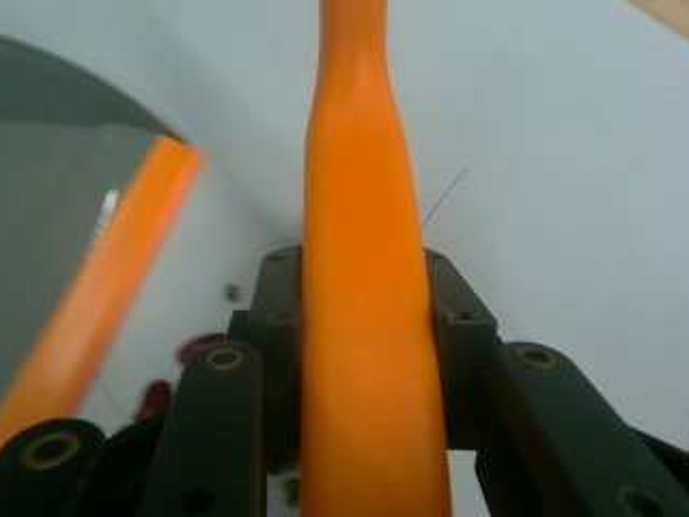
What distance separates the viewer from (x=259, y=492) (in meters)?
0.05

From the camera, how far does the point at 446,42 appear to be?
216 millimetres

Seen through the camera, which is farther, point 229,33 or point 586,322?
point 229,33

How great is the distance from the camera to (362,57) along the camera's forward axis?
112mm

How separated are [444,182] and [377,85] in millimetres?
77

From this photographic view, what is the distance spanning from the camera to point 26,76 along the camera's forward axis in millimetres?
173

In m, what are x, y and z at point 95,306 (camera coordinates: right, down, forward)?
(-0.075, 0.015, 0.136)

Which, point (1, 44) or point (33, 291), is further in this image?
point (1, 44)

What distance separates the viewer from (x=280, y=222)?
0.16m

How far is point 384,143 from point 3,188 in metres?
0.14

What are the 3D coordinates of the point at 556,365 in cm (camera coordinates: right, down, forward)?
(3.1, 1.6, 7.2)

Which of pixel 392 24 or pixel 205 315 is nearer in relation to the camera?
pixel 205 315

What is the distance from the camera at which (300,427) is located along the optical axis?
7.9 cm

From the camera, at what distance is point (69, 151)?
0.16 metres

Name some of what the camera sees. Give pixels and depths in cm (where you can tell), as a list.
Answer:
- orange brush handle (362, 324): 8.1 cm
- beans (166, 388)
- lip (102, 313): 13.7 cm

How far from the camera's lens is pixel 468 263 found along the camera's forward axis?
6.54 inches

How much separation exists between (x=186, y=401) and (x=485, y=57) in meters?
0.21
